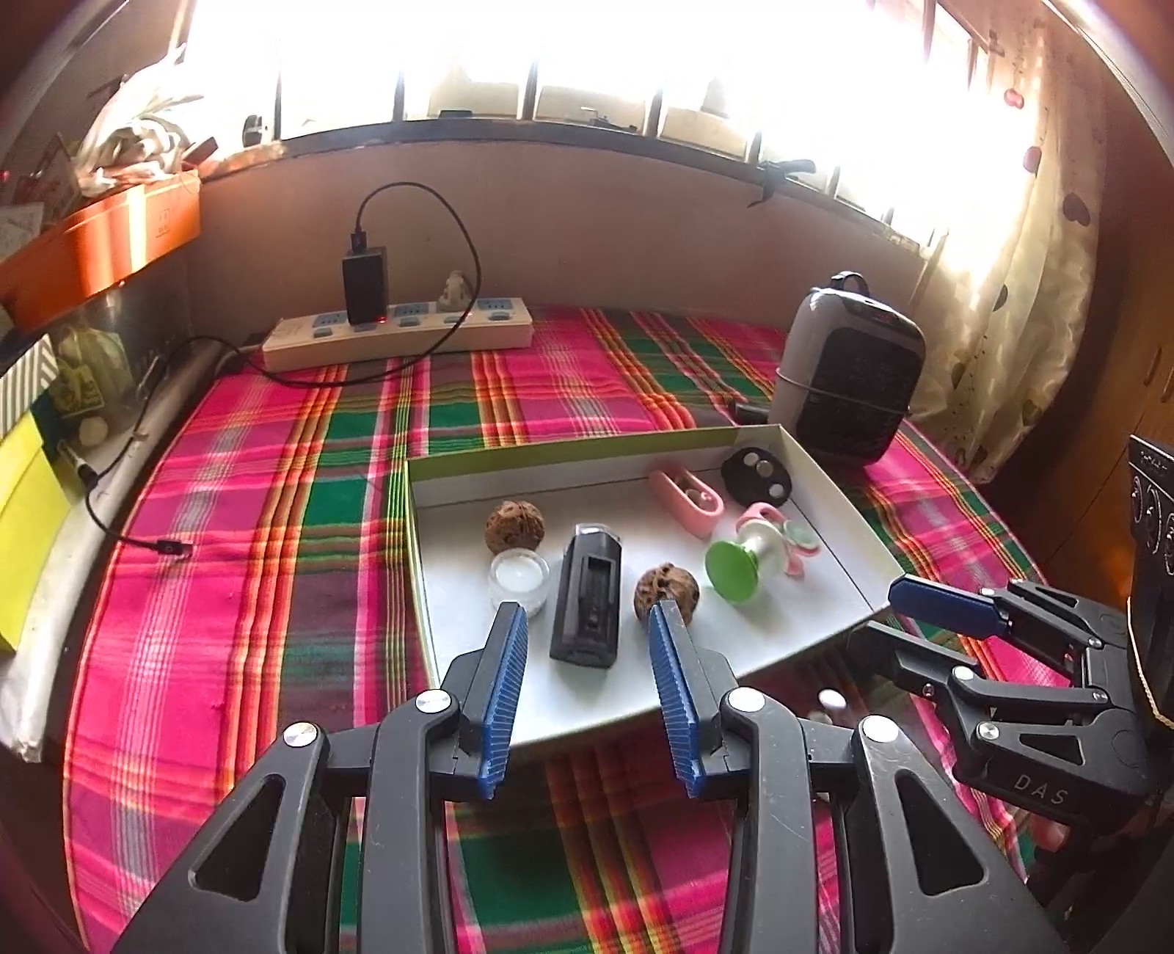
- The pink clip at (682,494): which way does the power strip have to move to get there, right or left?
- Right.
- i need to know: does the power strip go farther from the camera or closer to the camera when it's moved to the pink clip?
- Closer.
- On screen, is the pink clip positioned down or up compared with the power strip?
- Down.
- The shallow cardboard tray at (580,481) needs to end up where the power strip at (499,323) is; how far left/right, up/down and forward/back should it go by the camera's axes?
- Left 7.5 centimeters, then up 14.7 centimeters, then forward 11.6 centimeters.
